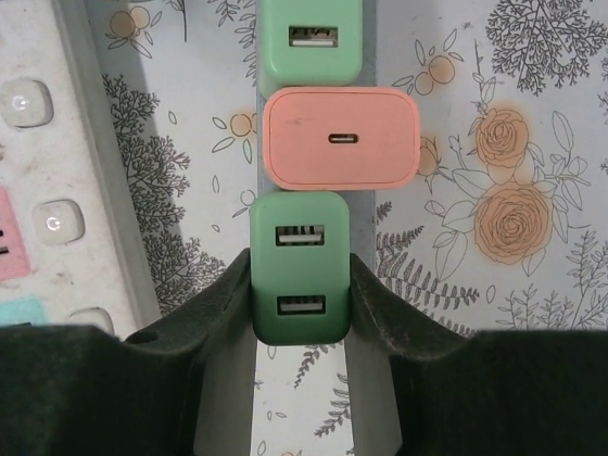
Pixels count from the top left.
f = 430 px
Question: Give an estimate of the overall length of the green USB charger plug seen at x=300, y=229.
Answer: about 4.1 centimetres

Question: Give me the width of the green USB charger plug seen at x=300, y=229, please.
Answer: about 2.6 centimetres

